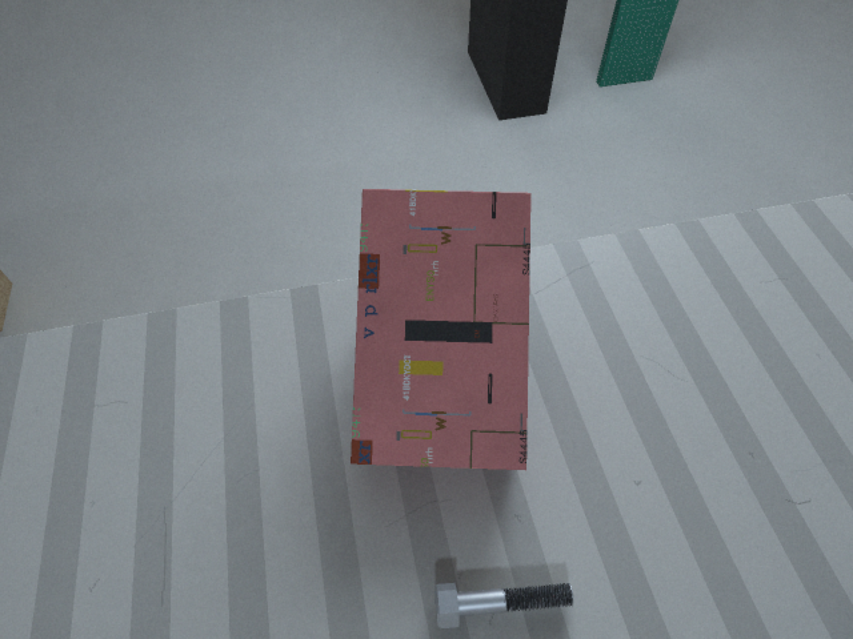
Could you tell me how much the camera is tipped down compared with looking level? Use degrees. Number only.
55
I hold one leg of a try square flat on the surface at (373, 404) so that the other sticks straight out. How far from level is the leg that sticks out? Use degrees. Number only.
60
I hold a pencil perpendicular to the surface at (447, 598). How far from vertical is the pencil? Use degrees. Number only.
1
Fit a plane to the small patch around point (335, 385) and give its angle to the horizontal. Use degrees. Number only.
0
